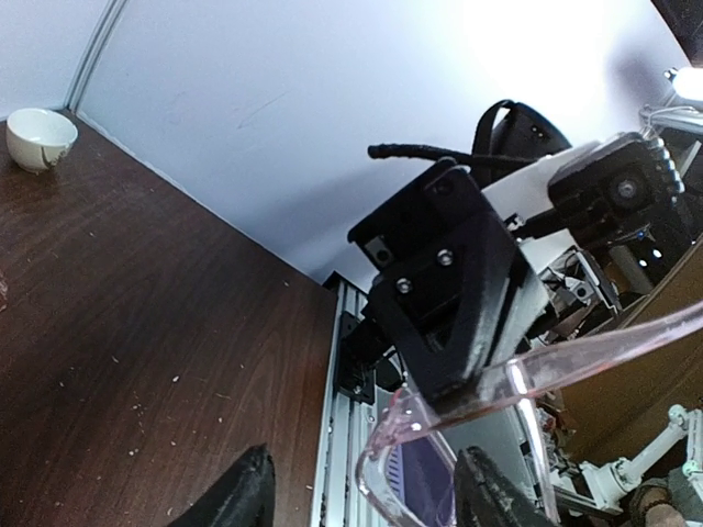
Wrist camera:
Does the surface at (214, 434) lie farther from the camera than the surface at (626, 396)?
Answer: No
depth of the surface at (614, 66)
Give it in mm.
Answer: Approximately 557mm.
Give me the difference in range between the surface at (275, 244) and the surface at (584, 243), the first being farther. Give it in mm.
Answer: Something like 614mm.
How distant is the surface at (626, 396) from the surface at (584, 243)? Give it in mm.
Answer: The distance is about 2826mm.
I'd like the distance from the camera to the surface at (452, 184). Give it in mm.
Answer: Estimated at 146mm.
How long would a straight line from the surface at (614, 66) to the surface at (450, 93) be? Give it in mm.
Answer: roughly 375mm
Can you tell how far the surface at (450, 93) is from the camera? Give it in mm.
Answer: Estimated at 617mm.
